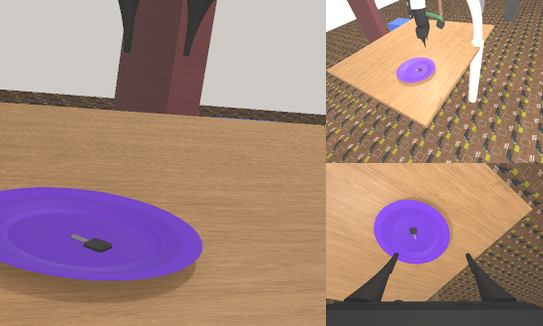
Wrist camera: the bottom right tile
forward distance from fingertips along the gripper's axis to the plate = 206 millimetres
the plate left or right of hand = left
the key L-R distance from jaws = left: 67 millimetres
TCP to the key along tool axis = 205 millimetres
